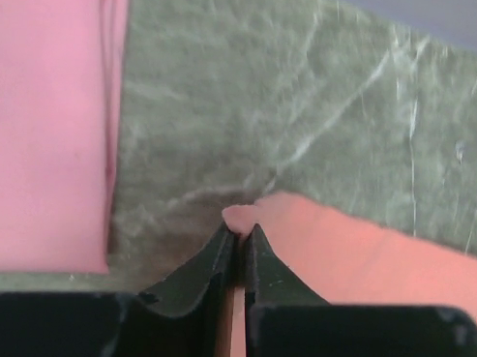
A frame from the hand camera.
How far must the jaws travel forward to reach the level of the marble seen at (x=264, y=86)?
about 14.1 centimetres
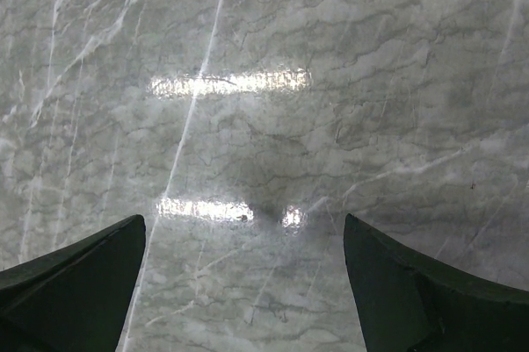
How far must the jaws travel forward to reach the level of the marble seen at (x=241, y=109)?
about 5.9 centimetres
